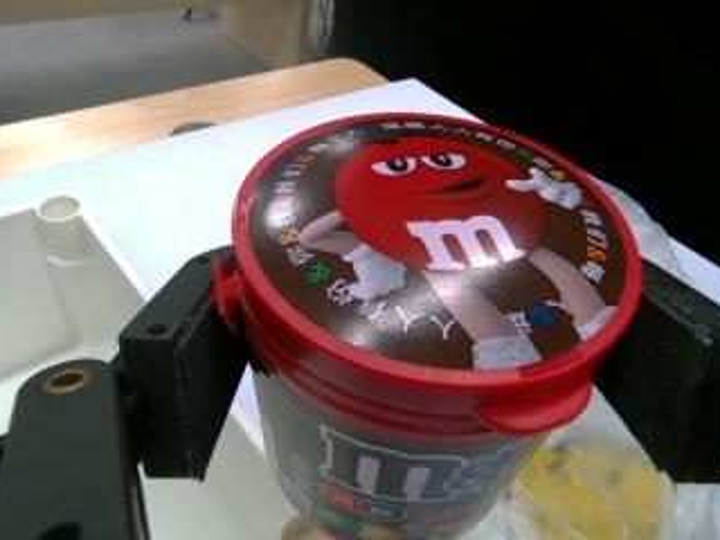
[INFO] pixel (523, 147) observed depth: 10 centimeters
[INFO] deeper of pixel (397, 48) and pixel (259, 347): Pixel (397, 48)
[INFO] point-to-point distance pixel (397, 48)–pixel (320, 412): 143 centimeters
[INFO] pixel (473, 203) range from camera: 8 centimeters
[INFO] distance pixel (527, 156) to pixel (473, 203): 2 centimeters
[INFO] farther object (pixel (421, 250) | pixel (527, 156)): Pixel (527, 156)
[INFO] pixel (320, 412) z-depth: 7 centimeters
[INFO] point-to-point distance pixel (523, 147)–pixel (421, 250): 4 centimeters
